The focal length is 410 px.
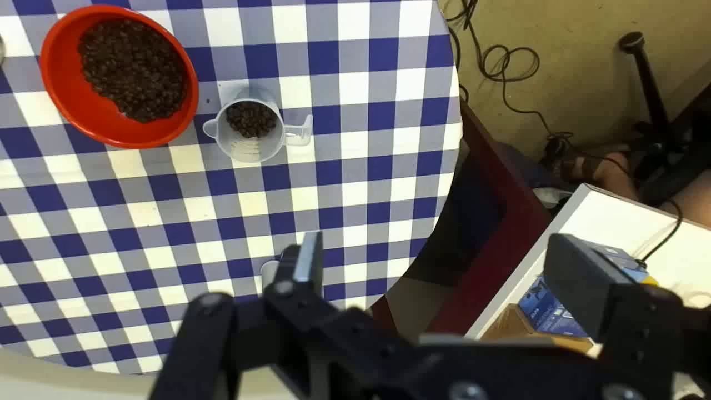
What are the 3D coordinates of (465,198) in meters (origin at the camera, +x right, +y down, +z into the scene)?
(0.403, -0.006, 1.483)

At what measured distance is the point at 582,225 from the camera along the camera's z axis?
0.75 metres

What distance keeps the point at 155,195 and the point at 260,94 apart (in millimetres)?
230

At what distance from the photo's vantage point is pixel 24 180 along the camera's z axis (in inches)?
21.71

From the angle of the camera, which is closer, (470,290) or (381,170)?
(381,170)

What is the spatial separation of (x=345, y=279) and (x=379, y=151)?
25.5 cm

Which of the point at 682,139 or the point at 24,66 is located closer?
the point at 24,66

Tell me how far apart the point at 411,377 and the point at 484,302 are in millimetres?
950

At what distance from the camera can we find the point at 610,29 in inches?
55.06

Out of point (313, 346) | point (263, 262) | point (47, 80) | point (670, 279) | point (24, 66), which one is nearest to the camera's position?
point (313, 346)

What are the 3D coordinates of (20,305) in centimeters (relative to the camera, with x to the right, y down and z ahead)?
(-53.5, 16.9, 65.3)

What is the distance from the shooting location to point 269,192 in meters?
0.62

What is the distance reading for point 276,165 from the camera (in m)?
0.60

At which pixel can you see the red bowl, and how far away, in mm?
(66, 72), 465 mm

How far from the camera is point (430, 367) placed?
7.8 centimetres

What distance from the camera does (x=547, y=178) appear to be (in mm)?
1379

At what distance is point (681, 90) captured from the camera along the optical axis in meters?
1.57

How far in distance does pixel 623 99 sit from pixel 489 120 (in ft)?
1.72
